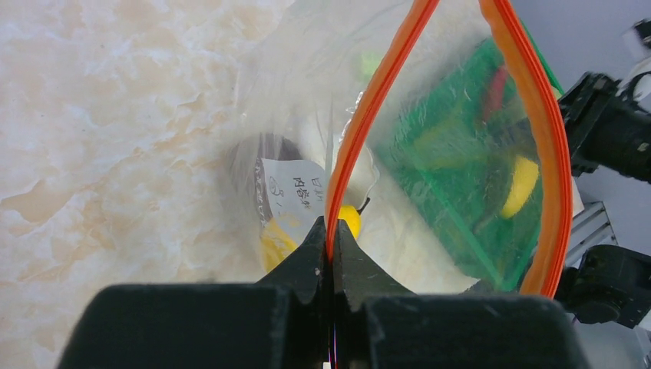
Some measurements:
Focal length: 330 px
### Less than 0.2 meters between the lens and the spot at pixel (299, 134)?
no

### How far is it from the spot at pixel (128, 69) over to the spot at pixel (245, 260)? Measure in m. Just the number.
0.206

### How far off is the spot at pixel (128, 69) from whoever took this picture? Measure in m. Just the number.
0.300

### Looking at this photo, what's the depth of the spot at pixel (245, 260)? Measure in m. Just the number.
0.318

